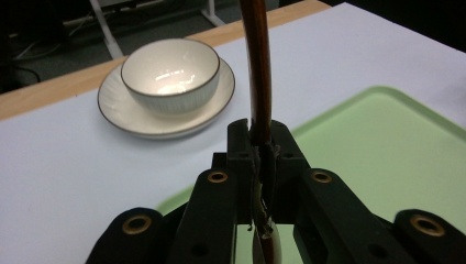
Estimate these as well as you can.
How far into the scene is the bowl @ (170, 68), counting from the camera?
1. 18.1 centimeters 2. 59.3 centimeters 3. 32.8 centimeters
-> 3.
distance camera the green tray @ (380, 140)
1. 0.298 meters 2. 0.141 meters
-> 1.
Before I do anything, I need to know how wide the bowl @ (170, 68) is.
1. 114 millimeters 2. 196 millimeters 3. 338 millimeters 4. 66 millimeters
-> 1.
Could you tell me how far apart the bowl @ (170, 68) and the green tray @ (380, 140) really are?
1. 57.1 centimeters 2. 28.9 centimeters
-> 2.
